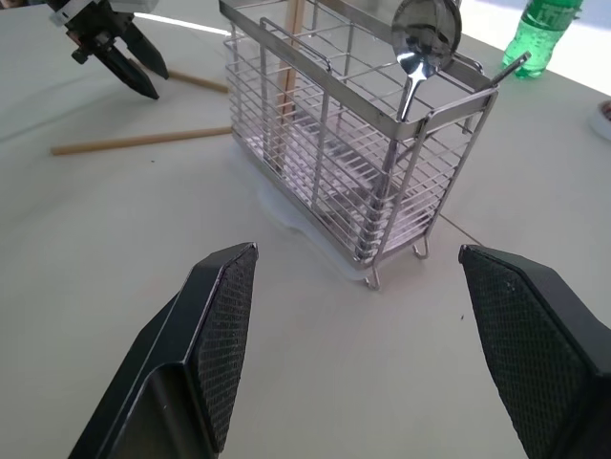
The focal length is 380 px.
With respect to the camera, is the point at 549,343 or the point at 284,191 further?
the point at 284,191

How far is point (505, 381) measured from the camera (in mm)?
76

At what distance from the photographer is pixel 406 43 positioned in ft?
0.71

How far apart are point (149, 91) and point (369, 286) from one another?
1.071 feet

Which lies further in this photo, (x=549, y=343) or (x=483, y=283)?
(x=483, y=283)

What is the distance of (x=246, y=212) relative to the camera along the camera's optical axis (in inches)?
12.97

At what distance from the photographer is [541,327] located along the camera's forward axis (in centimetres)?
6.5

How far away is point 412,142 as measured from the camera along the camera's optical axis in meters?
0.20

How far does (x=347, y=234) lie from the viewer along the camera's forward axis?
293mm

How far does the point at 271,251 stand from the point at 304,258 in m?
0.03

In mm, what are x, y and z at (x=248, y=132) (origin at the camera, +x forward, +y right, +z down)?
(373, -52, -96)

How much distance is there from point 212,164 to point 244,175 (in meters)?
0.04

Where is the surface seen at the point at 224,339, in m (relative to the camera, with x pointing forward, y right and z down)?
(0.072, -0.015, 0.021)

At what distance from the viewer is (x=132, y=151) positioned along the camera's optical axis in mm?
371

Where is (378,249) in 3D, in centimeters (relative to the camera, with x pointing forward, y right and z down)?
(27.5, 5.6, 1.4)

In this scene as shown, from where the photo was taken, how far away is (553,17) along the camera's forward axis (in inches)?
19.77

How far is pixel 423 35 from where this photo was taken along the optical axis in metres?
0.21

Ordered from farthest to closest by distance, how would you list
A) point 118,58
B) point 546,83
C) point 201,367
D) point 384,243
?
point 546,83 > point 118,58 > point 384,243 > point 201,367

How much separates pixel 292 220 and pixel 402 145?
13.1 centimetres

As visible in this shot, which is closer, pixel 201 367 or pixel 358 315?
pixel 201 367

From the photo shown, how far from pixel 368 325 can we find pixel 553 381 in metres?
0.21

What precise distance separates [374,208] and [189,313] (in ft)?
0.63

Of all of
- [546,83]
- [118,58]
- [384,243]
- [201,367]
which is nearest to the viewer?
[201,367]
